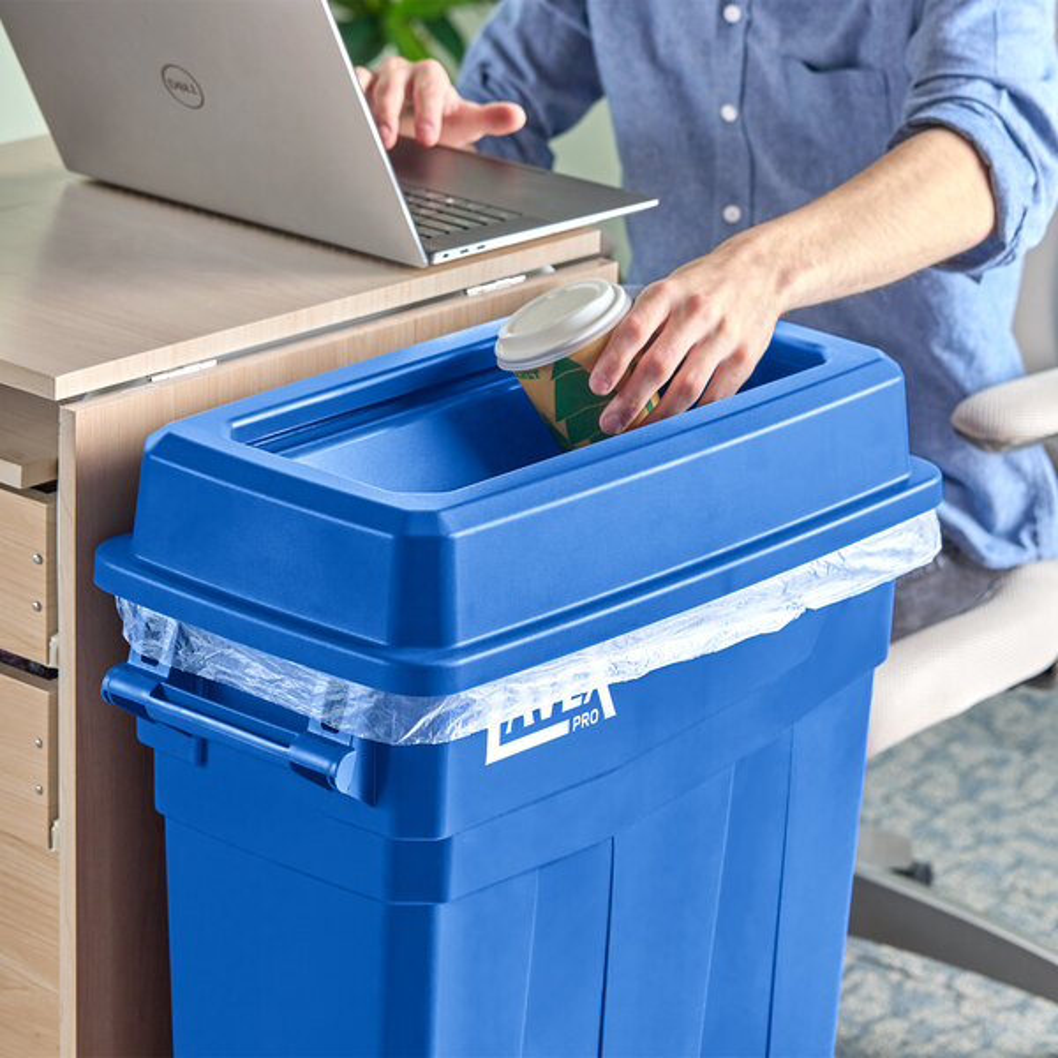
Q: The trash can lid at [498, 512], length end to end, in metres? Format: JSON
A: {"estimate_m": 0.525}
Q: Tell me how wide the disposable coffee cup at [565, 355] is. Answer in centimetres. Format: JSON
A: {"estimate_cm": 10.8}
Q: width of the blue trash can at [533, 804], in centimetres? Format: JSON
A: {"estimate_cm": 53.4}
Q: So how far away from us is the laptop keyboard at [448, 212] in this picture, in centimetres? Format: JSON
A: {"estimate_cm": 209.2}
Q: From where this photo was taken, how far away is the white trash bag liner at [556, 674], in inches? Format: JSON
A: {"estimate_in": 67.1}
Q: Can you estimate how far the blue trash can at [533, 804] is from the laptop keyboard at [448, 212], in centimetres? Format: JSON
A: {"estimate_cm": 54.9}
